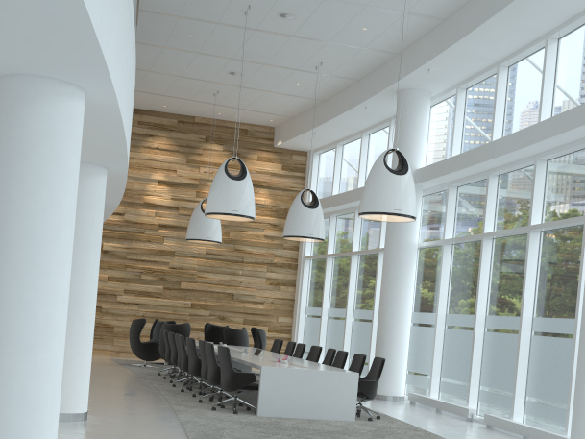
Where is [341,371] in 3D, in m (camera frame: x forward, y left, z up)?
(12.54, -0.73, -2.25)

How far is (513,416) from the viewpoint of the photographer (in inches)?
510

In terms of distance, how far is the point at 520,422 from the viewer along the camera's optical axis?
42.5 feet

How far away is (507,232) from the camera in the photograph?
45.9 ft

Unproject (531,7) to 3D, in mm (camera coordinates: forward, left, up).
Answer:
(12686, -3381, 2971)

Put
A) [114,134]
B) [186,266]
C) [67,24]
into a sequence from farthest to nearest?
1. [186,266]
2. [114,134]
3. [67,24]

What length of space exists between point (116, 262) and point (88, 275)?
12862mm

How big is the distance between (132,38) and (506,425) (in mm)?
8028

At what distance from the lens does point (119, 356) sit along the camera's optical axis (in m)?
22.5

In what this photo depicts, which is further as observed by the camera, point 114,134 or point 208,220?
point 208,220

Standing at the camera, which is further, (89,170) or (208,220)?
(208,220)

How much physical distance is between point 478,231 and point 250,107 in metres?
8.62

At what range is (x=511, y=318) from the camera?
45.3 feet

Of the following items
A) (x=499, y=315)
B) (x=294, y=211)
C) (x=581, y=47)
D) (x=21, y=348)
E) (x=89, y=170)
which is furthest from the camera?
(x=294, y=211)

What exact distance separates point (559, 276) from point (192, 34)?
840 cm

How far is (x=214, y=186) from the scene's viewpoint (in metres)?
14.6

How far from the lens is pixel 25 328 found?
20.5 feet

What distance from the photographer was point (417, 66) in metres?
16.0

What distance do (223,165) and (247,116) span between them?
867 centimetres

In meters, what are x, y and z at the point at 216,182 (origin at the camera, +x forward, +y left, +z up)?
(14.62, 1.29, 0.63)

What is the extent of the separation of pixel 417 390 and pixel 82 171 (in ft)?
30.7

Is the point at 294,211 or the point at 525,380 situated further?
the point at 294,211

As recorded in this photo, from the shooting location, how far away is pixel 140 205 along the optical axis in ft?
75.8
